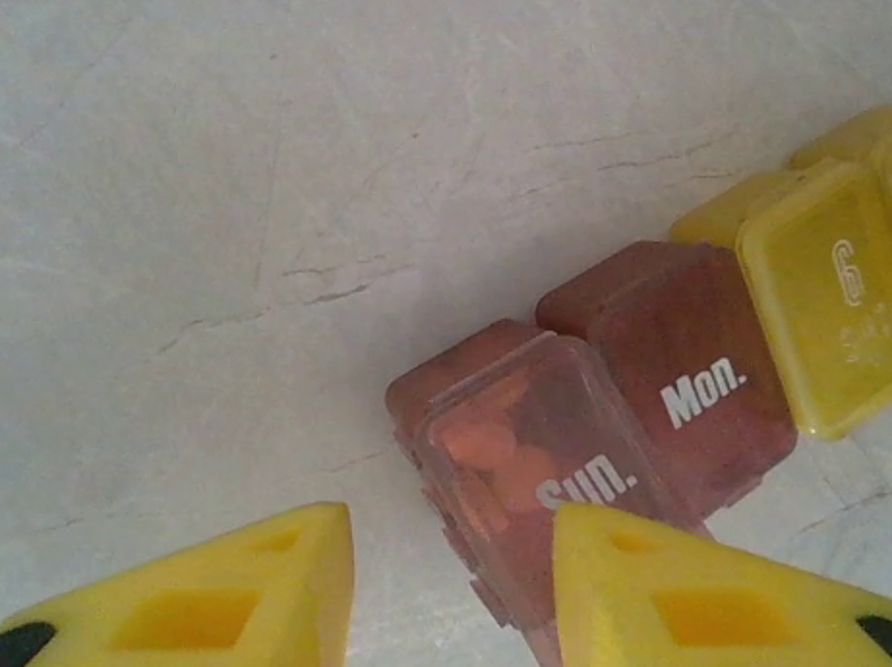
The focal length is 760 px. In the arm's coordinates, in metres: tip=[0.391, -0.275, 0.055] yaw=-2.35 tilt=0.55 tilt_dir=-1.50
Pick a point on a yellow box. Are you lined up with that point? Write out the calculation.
Yellow box: at (809, 232)
Going straight down, the gripper lands at: (411, 499)
Error right in the image ≈ 0.061 m
Error up in the image ≈ 0.036 m
Image right, in the arm's axes = (cos(yaw), sin(yaw)) = (cos(-2.35), sin(-2.35)) = (-0.703, -0.711)
Image up, in the arm's axes = (-sin(yaw), cos(yaw)) = (0.711, -0.703)
Move = error right × image right + error up × image up = 0.061 × (-0.703, -0.711) + 0.036 × (0.711, -0.703) = (-0.017, -0.069) m
Goal = tip + move = (0.391, -0.275) + (-0.017, -0.069) = (0.374, -0.344) m
Length of the move = √((-0.017)² + (-0.069)²) = 0.071 m
Lined up (within 0.02 m)? 0.071 ≥ 0.02, so no
